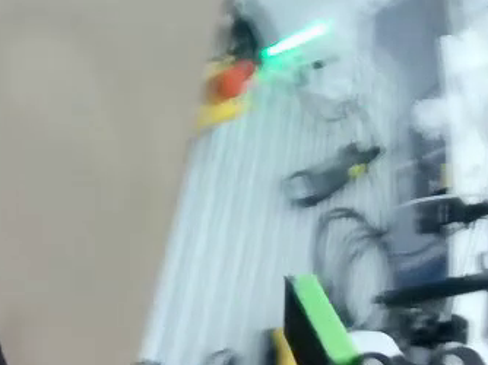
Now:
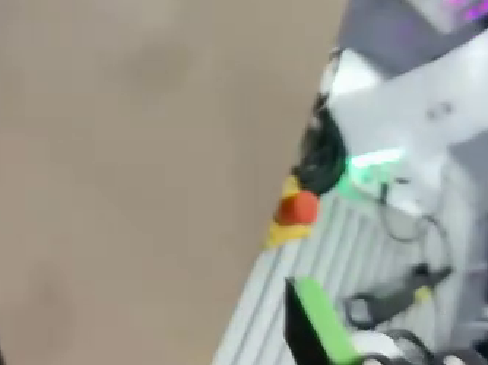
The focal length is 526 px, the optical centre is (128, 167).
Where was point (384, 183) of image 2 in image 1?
[302, 70]
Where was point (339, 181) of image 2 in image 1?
[258, 69]
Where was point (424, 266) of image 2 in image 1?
[353, 146]
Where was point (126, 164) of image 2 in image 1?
[56, 38]
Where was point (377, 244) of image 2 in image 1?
[304, 129]
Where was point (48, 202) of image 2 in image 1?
out of view
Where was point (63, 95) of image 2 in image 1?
out of view
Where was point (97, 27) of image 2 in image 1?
out of view
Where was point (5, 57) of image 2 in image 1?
out of view
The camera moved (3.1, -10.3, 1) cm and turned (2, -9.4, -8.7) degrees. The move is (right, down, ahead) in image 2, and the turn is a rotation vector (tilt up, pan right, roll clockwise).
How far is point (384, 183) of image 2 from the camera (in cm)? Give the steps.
In image 1: (302, 70)
Lens distortion: too large to triangulate
Estimated depth ~ 71.5 cm
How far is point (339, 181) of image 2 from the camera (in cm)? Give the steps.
In image 1: (258, 69)
Lens distortion: too large to triangulate
Estimated depth ~ 72.1 cm
